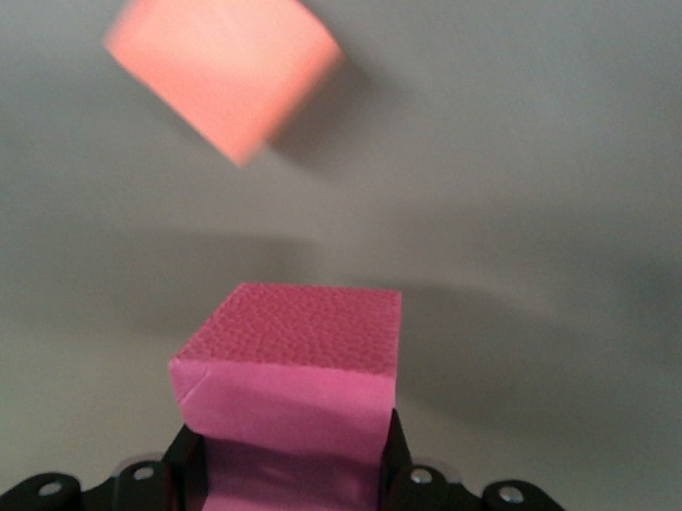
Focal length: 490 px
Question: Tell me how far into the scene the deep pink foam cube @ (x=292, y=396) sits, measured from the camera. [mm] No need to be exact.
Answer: around 123 millimetres

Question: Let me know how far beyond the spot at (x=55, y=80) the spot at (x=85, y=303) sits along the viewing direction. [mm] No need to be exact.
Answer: around 41 millimetres

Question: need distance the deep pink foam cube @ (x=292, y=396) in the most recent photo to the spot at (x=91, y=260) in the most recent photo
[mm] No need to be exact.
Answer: around 199 millimetres

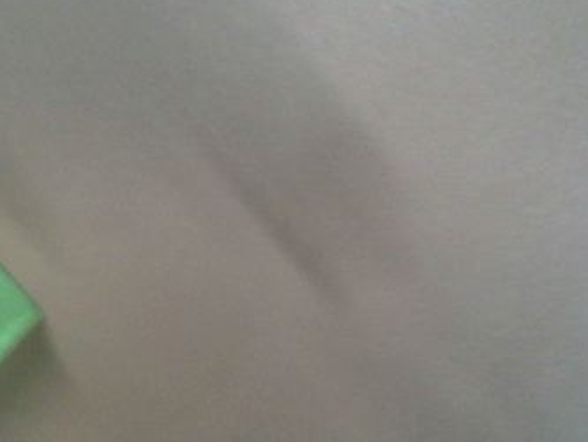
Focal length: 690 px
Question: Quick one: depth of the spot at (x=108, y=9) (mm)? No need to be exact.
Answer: around 229 millimetres

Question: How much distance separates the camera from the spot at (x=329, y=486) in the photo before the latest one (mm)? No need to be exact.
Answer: around 131 millimetres

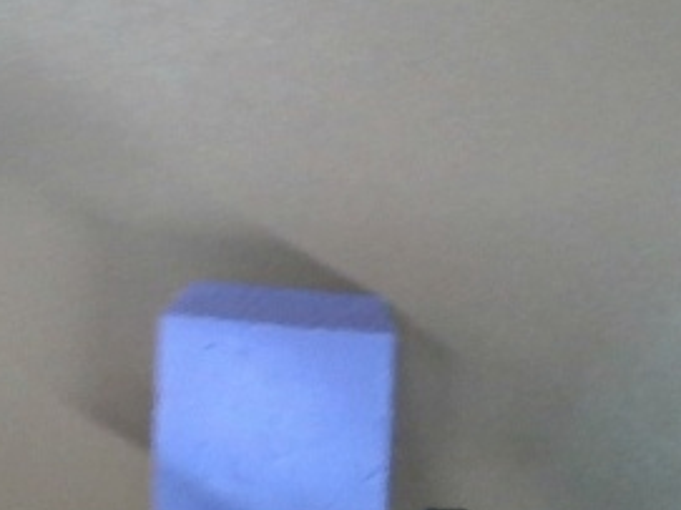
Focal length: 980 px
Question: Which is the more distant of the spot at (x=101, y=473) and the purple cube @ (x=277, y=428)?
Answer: the spot at (x=101, y=473)

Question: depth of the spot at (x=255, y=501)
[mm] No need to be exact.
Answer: around 252 millimetres

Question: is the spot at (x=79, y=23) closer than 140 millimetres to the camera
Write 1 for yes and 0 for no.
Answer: 0

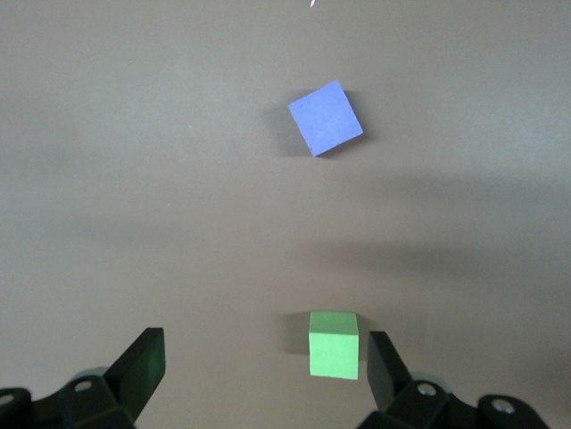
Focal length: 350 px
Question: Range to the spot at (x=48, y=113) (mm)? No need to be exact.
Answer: around 459 millimetres

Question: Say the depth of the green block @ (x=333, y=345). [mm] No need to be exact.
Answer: around 421 millimetres

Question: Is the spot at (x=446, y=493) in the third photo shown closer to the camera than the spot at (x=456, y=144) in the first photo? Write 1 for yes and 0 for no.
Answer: 0

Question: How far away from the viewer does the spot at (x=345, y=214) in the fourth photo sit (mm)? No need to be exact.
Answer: around 447 millimetres

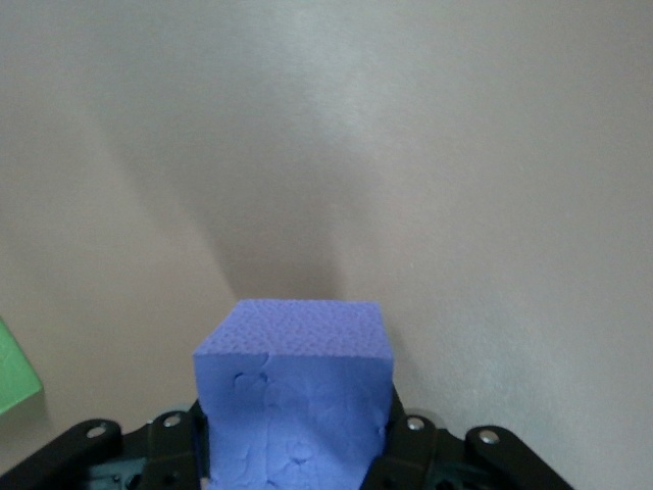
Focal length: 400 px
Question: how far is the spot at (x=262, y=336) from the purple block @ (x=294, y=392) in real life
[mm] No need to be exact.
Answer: around 22 millimetres

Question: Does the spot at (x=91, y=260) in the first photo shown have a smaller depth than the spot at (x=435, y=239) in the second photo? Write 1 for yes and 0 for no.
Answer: 0

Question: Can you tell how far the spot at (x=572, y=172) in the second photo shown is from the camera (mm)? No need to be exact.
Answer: around 211 millimetres

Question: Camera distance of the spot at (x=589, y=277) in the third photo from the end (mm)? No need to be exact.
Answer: around 306 millimetres

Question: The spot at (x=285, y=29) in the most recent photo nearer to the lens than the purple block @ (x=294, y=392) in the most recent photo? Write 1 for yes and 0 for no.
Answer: 0

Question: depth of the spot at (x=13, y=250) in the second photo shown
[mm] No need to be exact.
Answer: around 255 millimetres

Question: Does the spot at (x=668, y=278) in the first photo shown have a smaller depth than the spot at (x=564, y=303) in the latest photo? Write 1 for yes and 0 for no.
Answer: 0

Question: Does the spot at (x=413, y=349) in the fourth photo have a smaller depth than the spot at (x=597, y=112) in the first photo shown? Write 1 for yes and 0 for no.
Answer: 0

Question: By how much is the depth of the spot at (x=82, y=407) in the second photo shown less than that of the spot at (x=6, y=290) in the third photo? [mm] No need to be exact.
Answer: 40 millimetres

